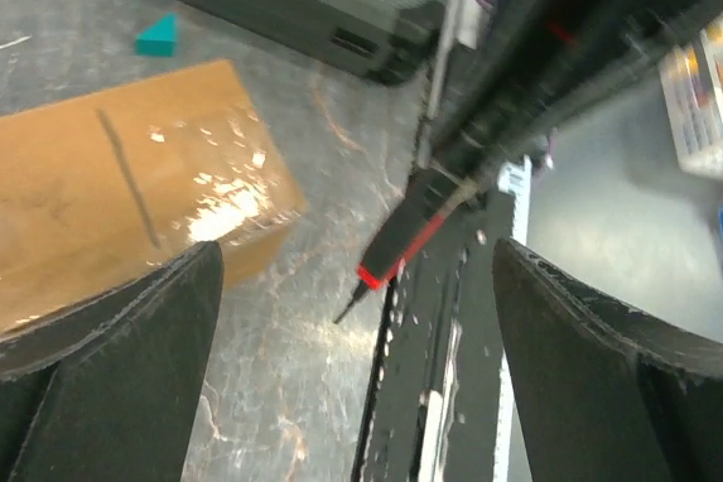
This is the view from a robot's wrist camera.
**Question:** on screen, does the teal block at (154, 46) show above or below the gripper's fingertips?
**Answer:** Above.

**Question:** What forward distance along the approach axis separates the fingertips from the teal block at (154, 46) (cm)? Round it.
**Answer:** 33

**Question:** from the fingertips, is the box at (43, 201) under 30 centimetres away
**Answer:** Yes.

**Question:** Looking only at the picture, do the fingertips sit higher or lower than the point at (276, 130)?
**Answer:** Lower.

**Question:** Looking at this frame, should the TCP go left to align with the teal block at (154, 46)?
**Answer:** Yes.

